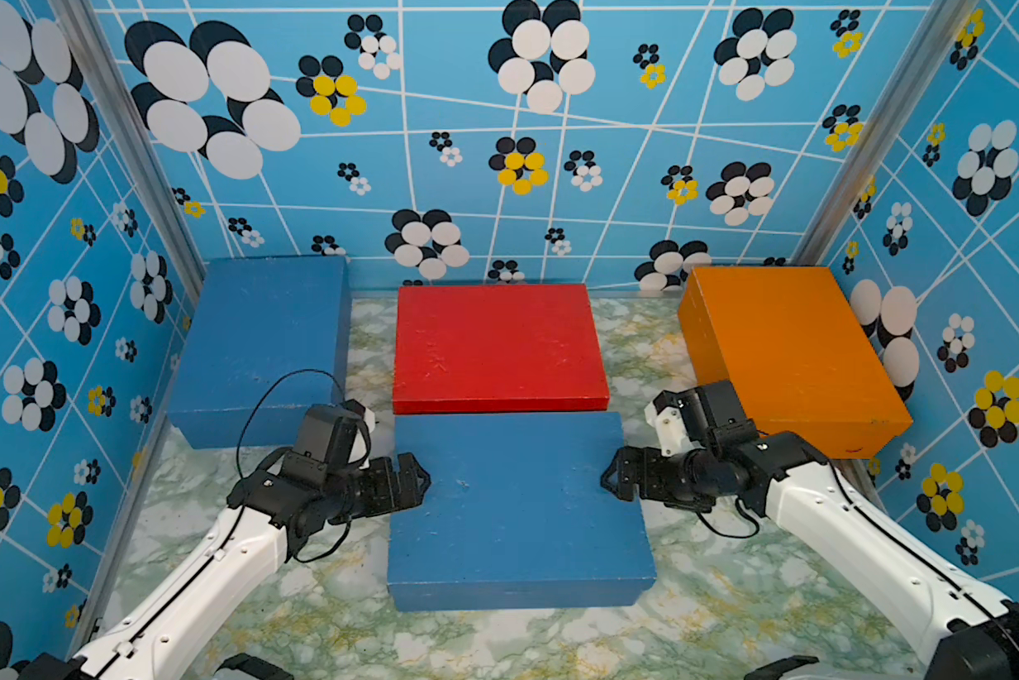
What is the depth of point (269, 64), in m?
0.912
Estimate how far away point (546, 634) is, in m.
0.827
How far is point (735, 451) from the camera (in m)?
0.609
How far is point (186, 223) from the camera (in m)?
1.134
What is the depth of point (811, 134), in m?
0.995
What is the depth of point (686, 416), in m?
0.696
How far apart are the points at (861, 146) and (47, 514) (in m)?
1.335
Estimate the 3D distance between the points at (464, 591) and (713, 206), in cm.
80.3
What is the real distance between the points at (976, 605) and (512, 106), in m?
0.830
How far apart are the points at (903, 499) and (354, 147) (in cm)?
103.9
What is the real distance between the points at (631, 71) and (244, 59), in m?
0.581
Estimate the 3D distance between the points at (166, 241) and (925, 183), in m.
1.245
